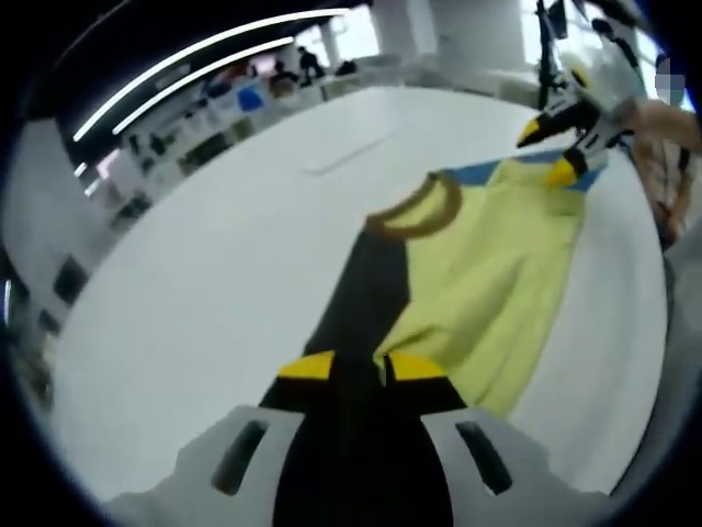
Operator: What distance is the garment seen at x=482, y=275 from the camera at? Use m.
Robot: 0.180 m
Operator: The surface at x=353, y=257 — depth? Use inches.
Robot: 9.0 in
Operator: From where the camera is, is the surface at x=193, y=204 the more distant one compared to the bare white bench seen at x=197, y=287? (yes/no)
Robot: yes
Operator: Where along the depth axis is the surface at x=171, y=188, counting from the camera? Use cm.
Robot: 145.0 cm
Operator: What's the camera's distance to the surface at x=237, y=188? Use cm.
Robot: 42.3 cm
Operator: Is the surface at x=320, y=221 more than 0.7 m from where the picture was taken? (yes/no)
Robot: no
